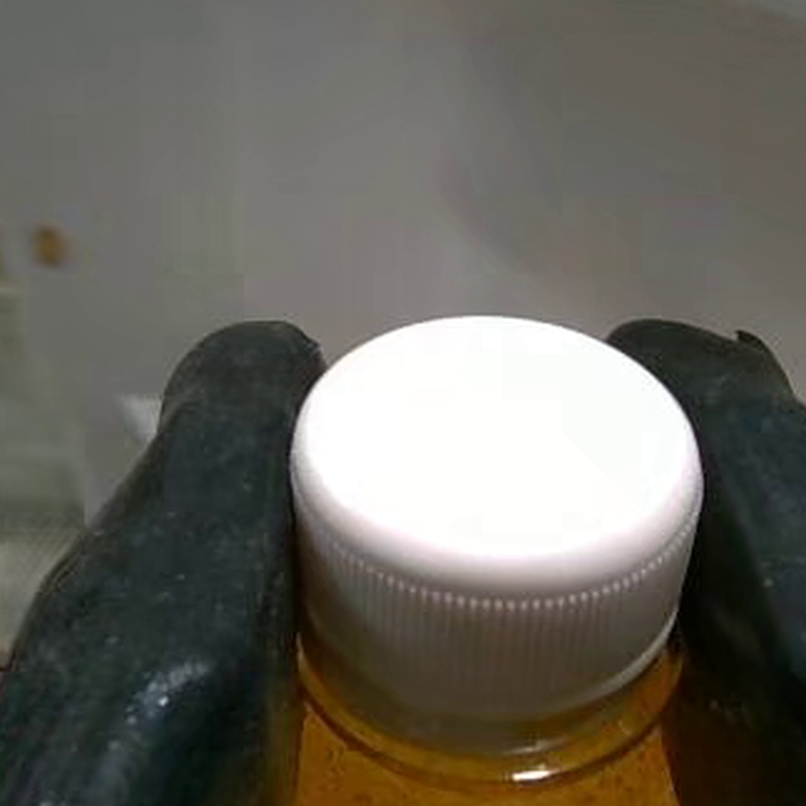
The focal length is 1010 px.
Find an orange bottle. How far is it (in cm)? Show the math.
Position in the image: (498, 476)
Endpoints: (304, 614), (672, 614)
Apparent span = 672 - 304 = 368 px
Real span ≈ 2.5 cm
Depth = focal length · real span / apparent span = 1010 · 2.5 / 368 = 6.9 cm
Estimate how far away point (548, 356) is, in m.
0.077
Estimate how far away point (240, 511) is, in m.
0.065
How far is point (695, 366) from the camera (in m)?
0.079
